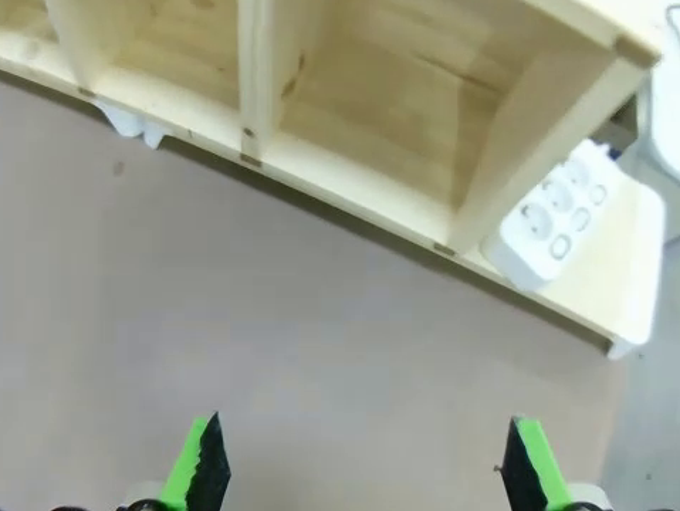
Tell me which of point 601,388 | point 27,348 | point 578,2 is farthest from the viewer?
point 601,388

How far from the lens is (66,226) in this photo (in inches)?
18.40

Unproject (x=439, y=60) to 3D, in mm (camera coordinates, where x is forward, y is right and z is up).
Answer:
(491, 100, 199)

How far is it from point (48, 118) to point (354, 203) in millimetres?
365

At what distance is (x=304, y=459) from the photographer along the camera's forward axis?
1.409 feet

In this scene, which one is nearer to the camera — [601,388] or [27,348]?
[27,348]

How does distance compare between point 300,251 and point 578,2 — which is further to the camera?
point 300,251

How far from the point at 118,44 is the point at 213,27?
0.327 ft

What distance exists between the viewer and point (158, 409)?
1.393ft

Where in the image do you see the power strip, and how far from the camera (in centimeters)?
(555, 213), 45.4 centimeters

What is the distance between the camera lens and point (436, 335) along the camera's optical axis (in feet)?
1.60

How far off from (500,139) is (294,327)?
0.25 m

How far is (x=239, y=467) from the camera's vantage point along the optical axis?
41.8cm

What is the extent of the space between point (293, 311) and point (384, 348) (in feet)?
0.30

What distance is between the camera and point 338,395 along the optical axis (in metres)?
0.45

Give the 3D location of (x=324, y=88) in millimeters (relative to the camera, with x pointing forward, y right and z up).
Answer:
(479, -15, 161)

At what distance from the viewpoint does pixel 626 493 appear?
4.404 ft

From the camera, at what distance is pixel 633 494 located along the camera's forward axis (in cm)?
134.3
